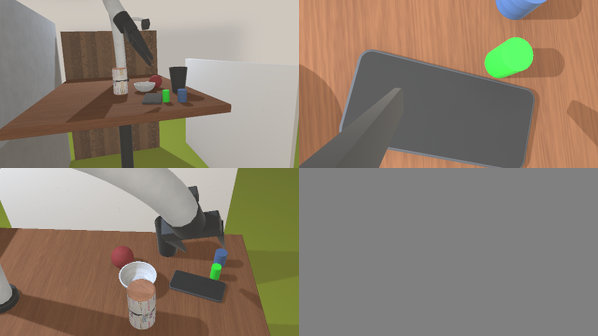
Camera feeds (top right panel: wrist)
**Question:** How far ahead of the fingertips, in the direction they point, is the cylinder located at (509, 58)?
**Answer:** 11.6 cm more.

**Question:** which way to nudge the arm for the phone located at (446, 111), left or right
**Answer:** Easy: left.

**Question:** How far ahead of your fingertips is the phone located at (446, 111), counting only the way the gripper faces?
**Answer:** 11.3 cm ahead.

